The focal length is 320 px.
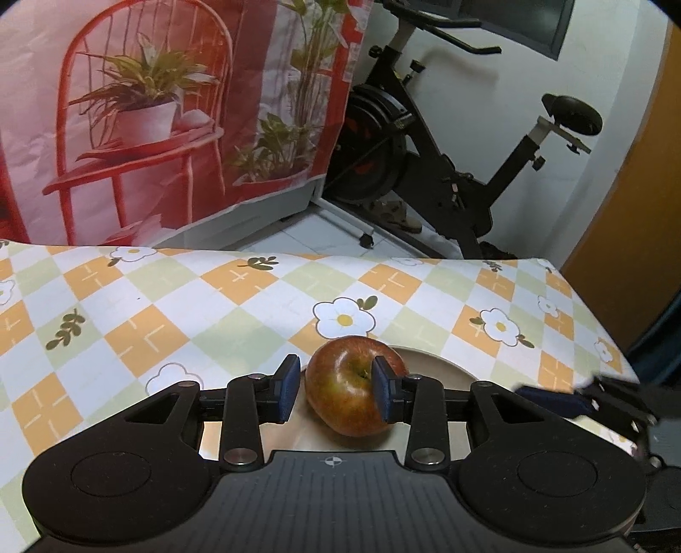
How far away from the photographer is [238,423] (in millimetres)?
76

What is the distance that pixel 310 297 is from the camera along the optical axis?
302mm

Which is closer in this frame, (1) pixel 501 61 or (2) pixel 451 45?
(1) pixel 501 61

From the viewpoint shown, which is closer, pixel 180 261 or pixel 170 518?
pixel 170 518

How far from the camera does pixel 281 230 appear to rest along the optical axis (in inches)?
47.46

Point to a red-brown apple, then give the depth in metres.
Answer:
[351, 385], 0.172 metres

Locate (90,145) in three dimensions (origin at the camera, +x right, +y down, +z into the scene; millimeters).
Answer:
(-474, -277, 437)

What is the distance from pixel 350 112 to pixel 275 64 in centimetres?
46.1

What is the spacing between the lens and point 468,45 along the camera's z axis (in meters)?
0.883

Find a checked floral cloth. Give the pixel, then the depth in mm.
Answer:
(170,315), 248 mm

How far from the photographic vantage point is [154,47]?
1.356 ft

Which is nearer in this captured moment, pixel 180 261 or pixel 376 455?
pixel 376 455

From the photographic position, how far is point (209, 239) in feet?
2.960

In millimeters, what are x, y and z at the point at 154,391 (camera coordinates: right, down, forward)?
(-130, 75, 196)

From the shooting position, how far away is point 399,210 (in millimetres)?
1284

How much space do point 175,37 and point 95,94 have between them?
197mm

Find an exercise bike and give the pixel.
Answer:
(447, 170)

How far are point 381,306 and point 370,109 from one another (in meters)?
0.991

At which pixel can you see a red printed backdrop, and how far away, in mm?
(170, 106), 540 mm

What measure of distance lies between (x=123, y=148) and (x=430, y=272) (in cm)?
62.9

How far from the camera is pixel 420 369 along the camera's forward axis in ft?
0.778

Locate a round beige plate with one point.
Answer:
(443, 370)
